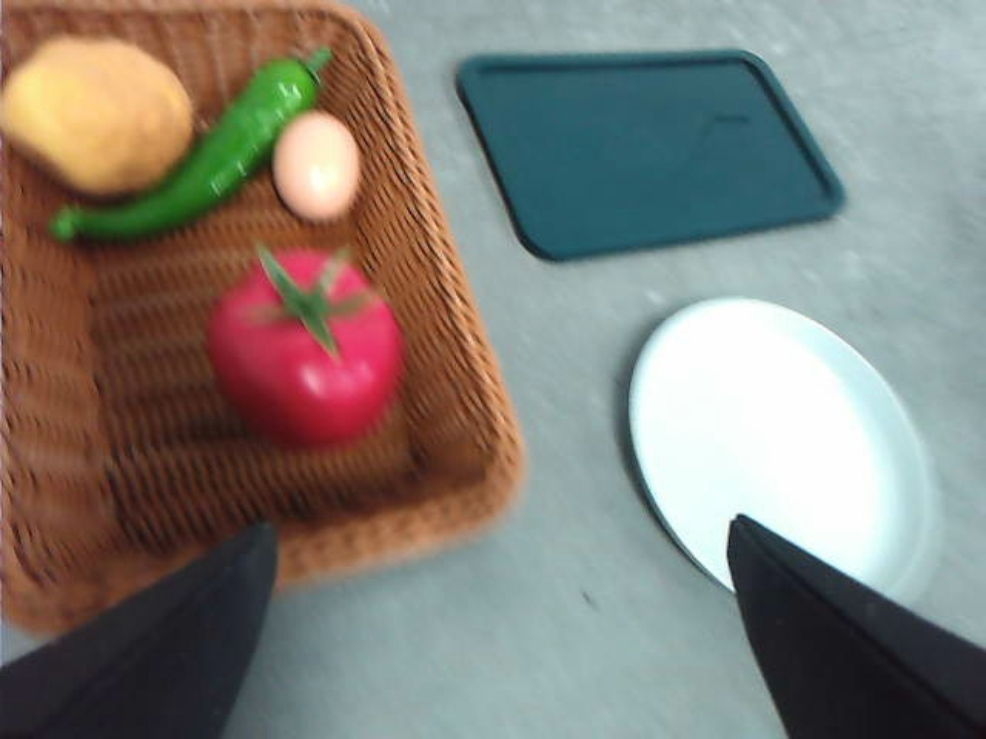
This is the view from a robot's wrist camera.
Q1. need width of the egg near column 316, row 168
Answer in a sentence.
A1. The estimated width of the egg near column 316, row 168 is 4.5 cm.

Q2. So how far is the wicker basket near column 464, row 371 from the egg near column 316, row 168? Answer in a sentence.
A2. The distance of the wicker basket near column 464, row 371 from the egg near column 316, row 168 is about 13.4 cm.

